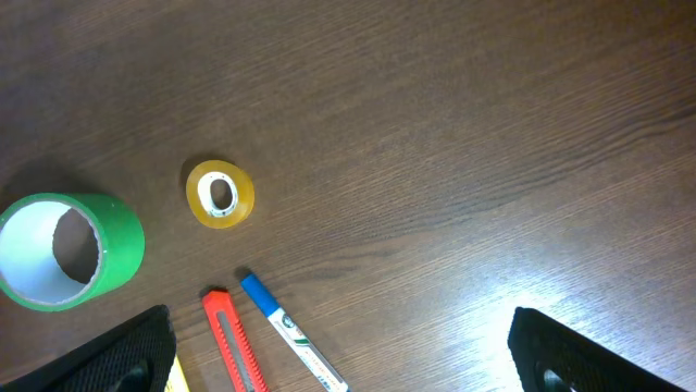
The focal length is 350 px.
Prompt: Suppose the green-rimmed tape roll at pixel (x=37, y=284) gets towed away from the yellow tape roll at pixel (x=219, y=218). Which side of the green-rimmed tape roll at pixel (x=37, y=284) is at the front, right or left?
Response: left

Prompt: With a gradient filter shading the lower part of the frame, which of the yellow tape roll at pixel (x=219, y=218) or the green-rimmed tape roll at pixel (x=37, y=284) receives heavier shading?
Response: the green-rimmed tape roll

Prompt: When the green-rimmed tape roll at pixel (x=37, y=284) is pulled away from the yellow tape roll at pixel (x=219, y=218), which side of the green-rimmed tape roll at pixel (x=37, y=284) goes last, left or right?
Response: right

